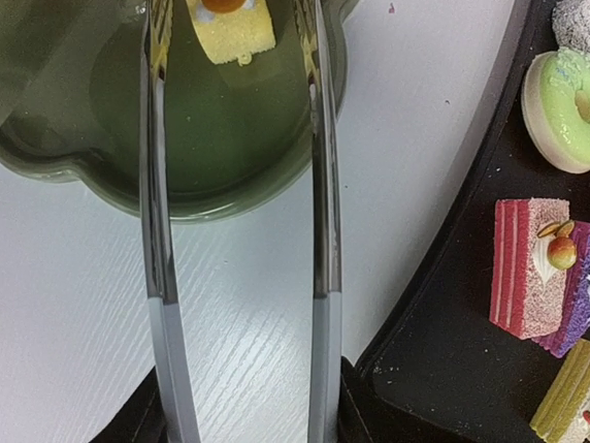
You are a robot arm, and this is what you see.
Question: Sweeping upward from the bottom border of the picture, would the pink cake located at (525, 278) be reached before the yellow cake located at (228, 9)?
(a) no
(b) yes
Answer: b

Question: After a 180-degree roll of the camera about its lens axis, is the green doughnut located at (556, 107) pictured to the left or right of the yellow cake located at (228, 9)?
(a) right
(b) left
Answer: b

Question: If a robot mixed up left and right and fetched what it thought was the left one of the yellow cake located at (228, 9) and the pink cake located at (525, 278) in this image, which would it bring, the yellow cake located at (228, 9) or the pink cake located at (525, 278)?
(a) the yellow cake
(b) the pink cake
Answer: b

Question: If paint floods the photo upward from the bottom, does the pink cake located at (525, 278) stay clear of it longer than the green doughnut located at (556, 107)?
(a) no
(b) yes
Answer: a

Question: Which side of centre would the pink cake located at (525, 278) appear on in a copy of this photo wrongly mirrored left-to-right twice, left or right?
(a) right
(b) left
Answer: a

